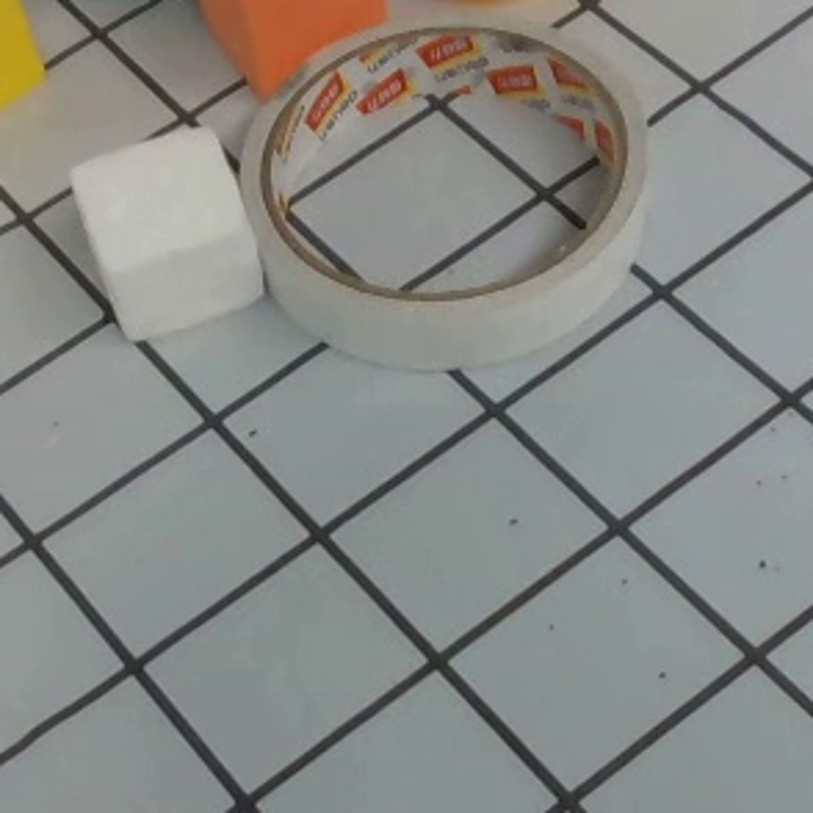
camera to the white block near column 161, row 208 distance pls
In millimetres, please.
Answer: 368 millimetres
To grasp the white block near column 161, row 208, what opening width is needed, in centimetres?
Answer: 3.4 centimetres
